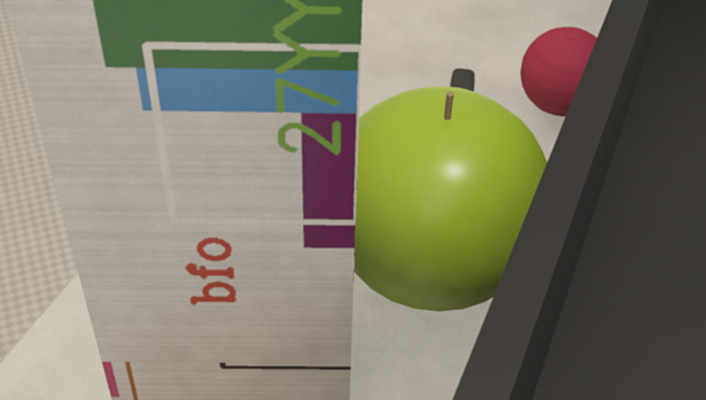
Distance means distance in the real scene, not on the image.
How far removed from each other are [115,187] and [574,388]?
190 millimetres

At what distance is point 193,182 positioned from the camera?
0.215 m

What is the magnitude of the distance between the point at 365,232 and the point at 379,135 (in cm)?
3.3

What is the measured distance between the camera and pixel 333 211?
22.1 centimetres

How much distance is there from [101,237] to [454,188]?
127 mm

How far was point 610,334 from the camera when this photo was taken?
0.356 metres

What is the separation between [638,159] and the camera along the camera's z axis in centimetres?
42.4

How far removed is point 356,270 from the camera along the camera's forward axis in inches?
13.52

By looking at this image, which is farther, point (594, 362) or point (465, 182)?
point (594, 362)

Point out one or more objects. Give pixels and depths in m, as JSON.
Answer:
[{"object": "ball", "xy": [555, 67], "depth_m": 0.421}]

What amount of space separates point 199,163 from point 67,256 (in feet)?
3.828

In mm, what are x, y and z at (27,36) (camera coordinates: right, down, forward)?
(-62, -31, 188)

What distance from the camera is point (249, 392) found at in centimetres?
27.1

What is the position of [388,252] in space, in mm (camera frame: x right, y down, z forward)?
(12, 17, 324)

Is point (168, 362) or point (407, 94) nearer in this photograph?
point (168, 362)

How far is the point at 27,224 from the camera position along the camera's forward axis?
1361 mm

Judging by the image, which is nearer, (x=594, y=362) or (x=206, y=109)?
(x=206, y=109)

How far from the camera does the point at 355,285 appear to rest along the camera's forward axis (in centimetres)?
37.4
